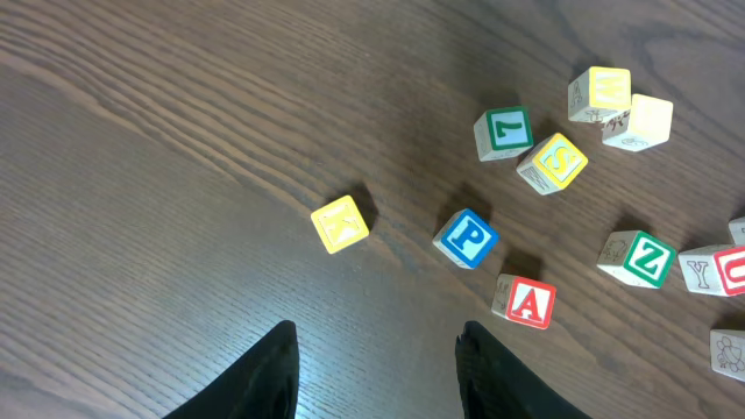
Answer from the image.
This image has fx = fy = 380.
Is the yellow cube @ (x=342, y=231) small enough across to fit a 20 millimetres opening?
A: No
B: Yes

A

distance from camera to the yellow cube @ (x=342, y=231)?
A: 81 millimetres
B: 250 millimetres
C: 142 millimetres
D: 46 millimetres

B

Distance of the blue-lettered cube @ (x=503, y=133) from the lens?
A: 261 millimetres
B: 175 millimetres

A

